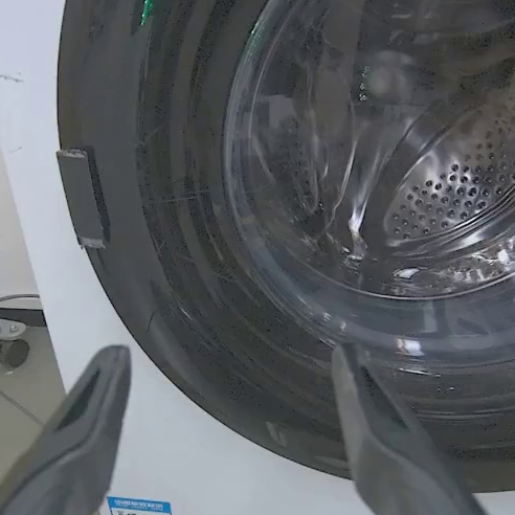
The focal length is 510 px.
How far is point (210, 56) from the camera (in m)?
0.29
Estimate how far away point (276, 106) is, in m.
0.33
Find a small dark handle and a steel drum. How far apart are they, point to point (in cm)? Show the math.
Small dark handle: pixel (84, 198), depth ≈ 30.3 cm
Steel drum: pixel (477, 176), depth ≈ 35.4 cm
Offset in the image plane ≈ 26.0 cm
Depth offset = 35.4 - 30.3 = 5.1 cm
Total distance = √(offset in the image plane² + depth offset²) = √(26.0² + 5.1²) = 26.5 cm
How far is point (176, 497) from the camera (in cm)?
50.8
